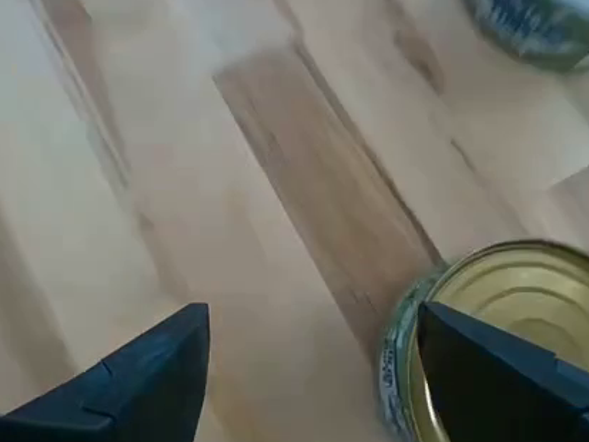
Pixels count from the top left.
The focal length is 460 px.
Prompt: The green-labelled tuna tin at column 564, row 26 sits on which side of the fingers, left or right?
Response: Right.

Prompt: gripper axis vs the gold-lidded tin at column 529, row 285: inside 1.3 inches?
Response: No.

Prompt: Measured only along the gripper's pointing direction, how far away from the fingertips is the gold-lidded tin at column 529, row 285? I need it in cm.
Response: 3 centimeters.

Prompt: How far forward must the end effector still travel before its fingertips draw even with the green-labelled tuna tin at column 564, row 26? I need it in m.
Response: 0.09 meters.

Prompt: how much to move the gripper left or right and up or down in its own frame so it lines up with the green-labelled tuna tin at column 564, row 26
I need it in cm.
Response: Right 10 centimeters; up 7 centimeters.

